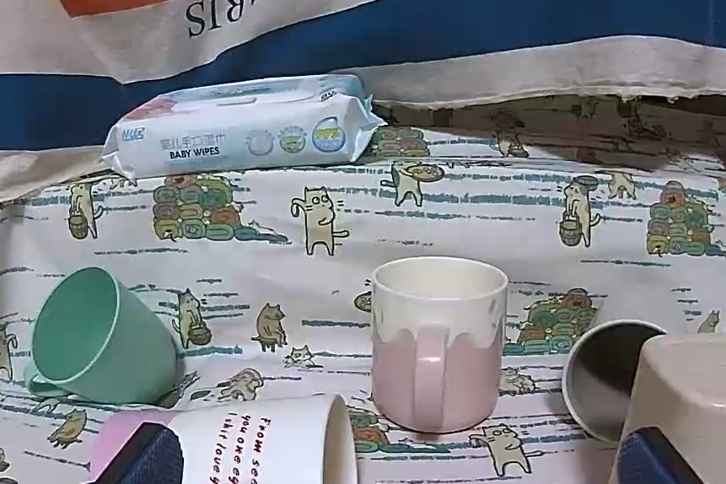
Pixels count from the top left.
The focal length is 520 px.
**If the beige square cup seen at (724, 398) and the green cup seen at (129, 360) were lined up directly in front of the lens without changing how far each is from it, which would stay fully visible, the beige square cup seen at (724, 398) or the green cup seen at (129, 360)?**
The beige square cup.

**If a depth cutoff kept only the closer of the baby wipes pack and the beige square cup seen at (724, 398), would the baby wipes pack be cut out?**
Yes.

**Moving the beige square cup seen at (724, 398) away from the photo's centre by pulling: which side is the puller on, right or left?**
Right.

**Sorting the pink-and-white mug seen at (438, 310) and the green cup seen at (129, 360) by pixel x in ascending order, which comes first, the green cup seen at (129, 360) or the pink-and-white mug?**
The green cup.

**If this image were split down the middle into two tiles, which tile would lack the green cup seen at (129, 360), left or right?**
Right.

**Which side of the pink-and-white mug would I tap, right or left as seen in the image, to move it farther from the beige square cup seen at (724, 398)?**
Right.

